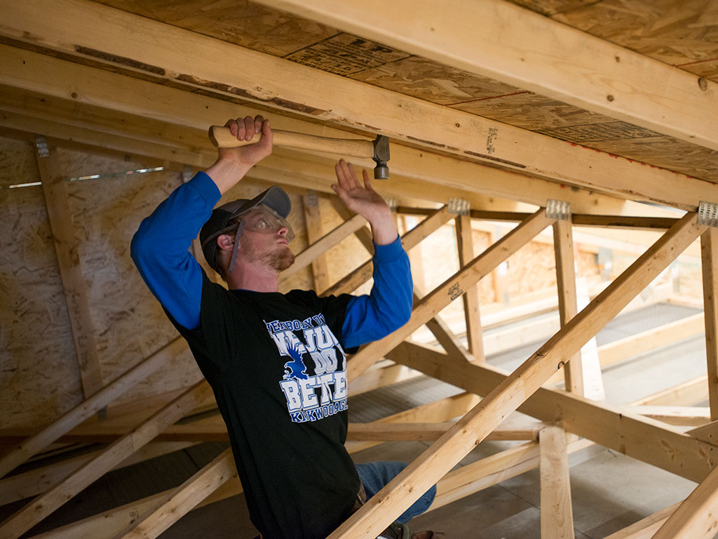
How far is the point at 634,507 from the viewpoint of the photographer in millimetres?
2961

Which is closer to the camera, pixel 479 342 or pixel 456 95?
pixel 456 95

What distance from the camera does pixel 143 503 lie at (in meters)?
2.65

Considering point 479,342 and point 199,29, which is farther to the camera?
point 479,342

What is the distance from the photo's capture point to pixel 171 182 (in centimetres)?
431

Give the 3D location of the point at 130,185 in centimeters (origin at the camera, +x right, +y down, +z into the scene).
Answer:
(-154, -56, 419)

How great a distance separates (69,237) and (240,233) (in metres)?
2.47

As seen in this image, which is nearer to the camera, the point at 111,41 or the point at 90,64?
the point at 111,41

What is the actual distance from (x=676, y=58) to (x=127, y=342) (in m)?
3.83

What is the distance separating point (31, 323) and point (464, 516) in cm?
292

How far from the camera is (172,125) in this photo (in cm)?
303

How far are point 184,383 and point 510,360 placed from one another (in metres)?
2.60

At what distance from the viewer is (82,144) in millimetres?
3910

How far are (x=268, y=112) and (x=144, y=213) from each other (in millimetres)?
2153

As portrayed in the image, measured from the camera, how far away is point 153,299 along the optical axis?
14.3 ft

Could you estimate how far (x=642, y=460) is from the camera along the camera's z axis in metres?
2.71

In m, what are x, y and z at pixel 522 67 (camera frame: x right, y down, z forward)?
(0.33, -0.41, 1.26)

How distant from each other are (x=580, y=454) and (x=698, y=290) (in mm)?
4336

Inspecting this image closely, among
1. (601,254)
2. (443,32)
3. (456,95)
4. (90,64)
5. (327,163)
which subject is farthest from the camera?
(601,254)

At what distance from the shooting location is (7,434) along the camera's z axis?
339 cm

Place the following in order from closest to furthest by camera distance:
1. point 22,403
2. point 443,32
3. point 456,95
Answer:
point 443,32 → point 456,95 → point 22,403

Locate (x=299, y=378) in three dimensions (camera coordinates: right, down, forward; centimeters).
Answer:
(-18, 33, 186)

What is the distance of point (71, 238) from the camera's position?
400cm
